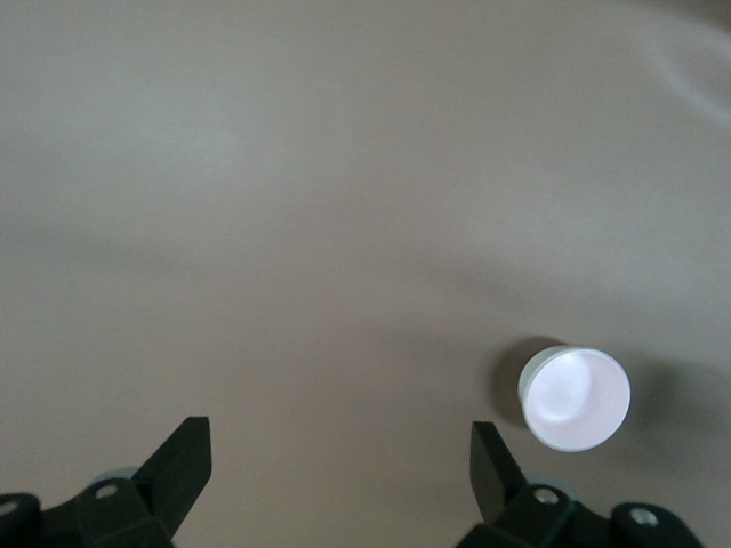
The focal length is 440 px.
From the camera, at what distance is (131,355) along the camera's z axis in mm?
506

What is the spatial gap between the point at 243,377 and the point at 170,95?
32.0 centimetres

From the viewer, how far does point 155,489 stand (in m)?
0.116

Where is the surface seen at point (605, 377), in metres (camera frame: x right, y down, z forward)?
(0.269, 0.112, 0.500)

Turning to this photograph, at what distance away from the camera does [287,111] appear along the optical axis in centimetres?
47.4

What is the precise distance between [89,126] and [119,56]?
7.9 cm

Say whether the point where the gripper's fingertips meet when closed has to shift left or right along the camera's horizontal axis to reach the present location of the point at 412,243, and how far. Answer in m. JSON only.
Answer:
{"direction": "right", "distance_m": 0.060}

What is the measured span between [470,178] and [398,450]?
13.10 inches

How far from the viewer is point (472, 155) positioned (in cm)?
49.0

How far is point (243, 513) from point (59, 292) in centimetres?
33.7

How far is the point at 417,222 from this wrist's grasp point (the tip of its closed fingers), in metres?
0.363

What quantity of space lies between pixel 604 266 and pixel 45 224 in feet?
2.077

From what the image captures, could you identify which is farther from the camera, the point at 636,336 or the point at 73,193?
the point at 636,336

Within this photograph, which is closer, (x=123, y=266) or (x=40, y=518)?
(x=40, y=518)

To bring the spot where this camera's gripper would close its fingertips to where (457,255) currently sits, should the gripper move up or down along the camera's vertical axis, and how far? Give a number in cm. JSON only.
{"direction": "up", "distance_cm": 8.9}

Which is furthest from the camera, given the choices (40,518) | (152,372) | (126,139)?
(152,372)

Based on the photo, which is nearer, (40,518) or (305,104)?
(40,518)

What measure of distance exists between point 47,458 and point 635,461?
718mm

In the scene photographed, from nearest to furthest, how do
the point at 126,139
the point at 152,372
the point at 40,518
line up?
the point at 40,518 → the point at 126,139 → the point at 152,372

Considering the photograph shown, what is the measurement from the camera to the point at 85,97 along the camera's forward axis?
46.3 cm

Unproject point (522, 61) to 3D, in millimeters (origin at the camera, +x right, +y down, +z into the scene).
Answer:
(166, -236, 476)

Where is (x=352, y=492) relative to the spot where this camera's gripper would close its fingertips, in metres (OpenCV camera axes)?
(-0.010, 0.201, 0.378)

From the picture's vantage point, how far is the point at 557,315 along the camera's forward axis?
521mm

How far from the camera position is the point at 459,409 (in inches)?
21.00

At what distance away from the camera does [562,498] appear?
0.344 ft

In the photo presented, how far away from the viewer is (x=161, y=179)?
1.570 feet

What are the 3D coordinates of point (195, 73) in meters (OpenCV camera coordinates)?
(-0.183, -0.217, 0.464)
